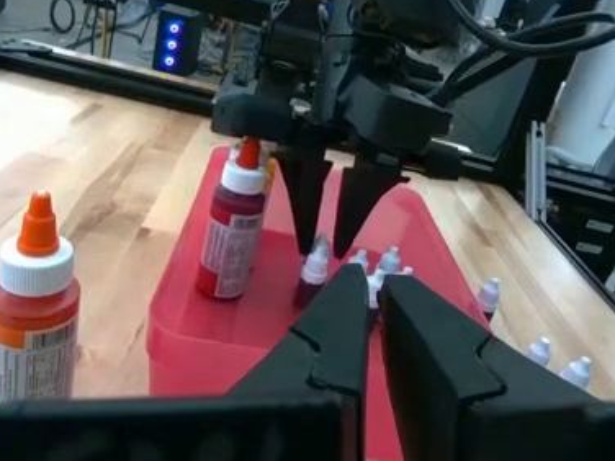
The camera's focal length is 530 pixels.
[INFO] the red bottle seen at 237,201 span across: 3.4cm
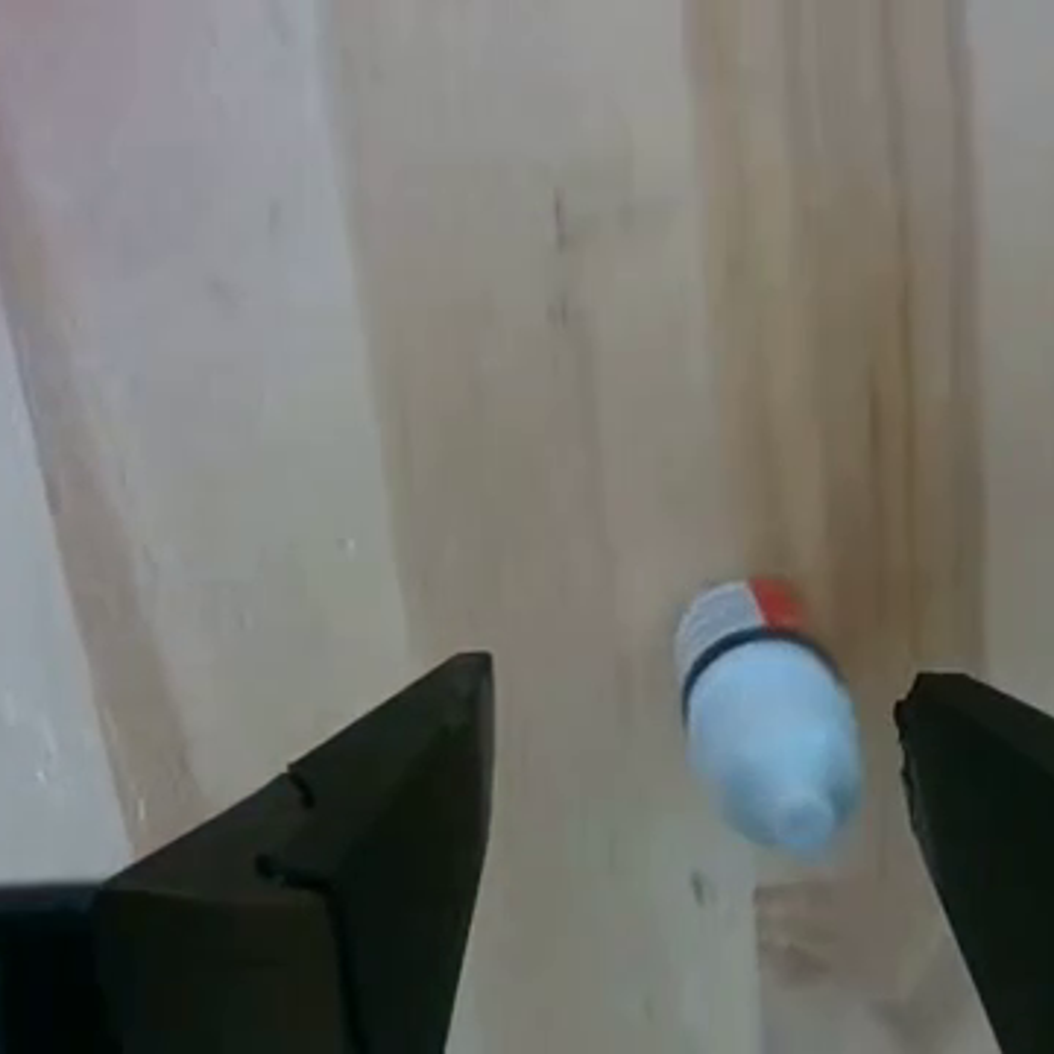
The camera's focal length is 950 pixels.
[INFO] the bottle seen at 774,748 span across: 1.8cm
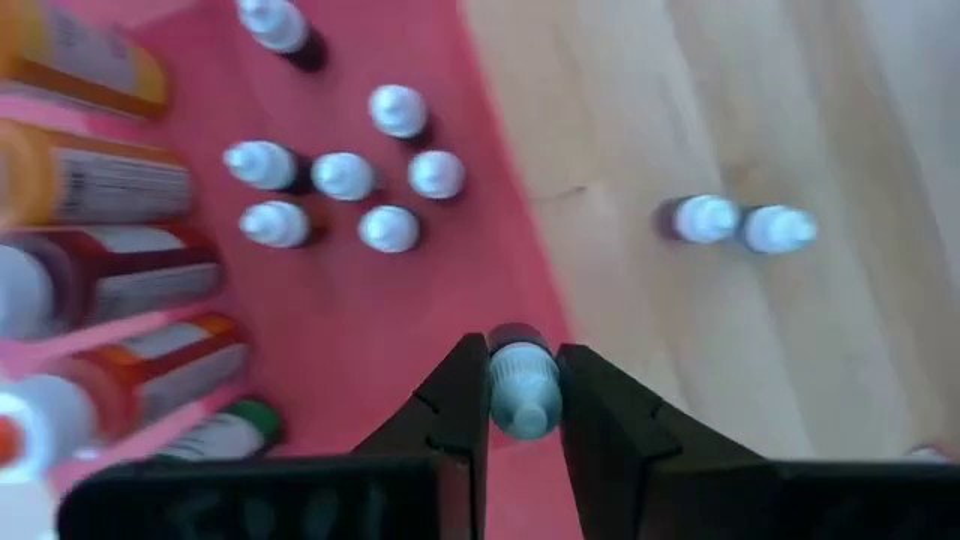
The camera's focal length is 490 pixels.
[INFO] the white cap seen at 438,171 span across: 2.1cm
